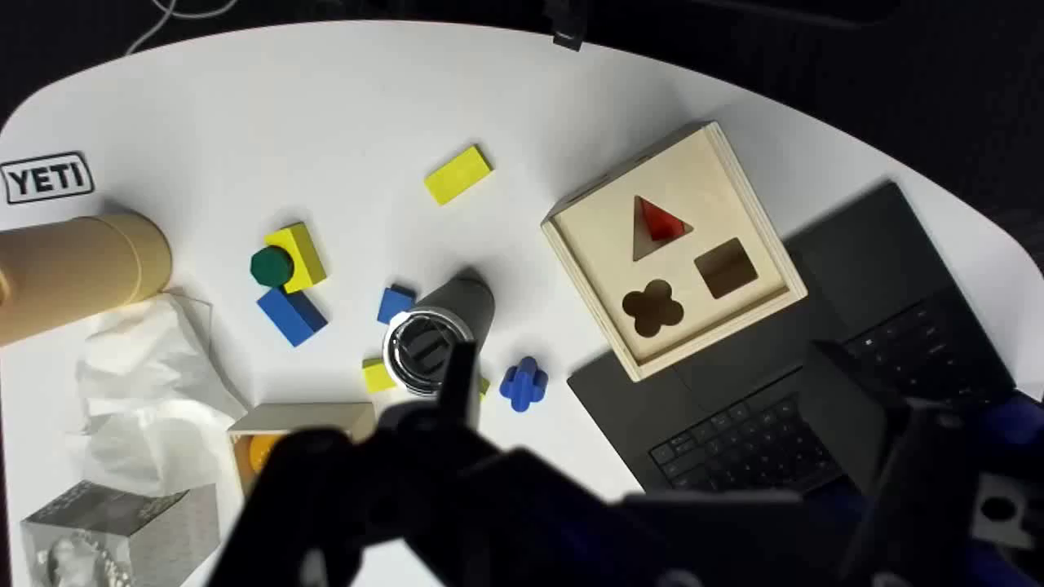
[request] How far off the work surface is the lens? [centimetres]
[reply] 56.2
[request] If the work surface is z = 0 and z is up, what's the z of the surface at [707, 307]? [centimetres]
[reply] 10.9
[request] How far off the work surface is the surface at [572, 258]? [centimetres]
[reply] 11.6
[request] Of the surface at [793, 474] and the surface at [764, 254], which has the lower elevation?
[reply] surface at [793, 474]
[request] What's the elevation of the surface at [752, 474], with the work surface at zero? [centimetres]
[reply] 1.7
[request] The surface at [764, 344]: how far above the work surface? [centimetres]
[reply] 1.5
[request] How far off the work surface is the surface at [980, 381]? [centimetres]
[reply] 1.6
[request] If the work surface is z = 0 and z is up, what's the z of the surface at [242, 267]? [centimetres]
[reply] 0.0
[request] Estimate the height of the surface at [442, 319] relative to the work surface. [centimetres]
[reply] 13.9
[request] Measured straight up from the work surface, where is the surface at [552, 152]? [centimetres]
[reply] 0.0
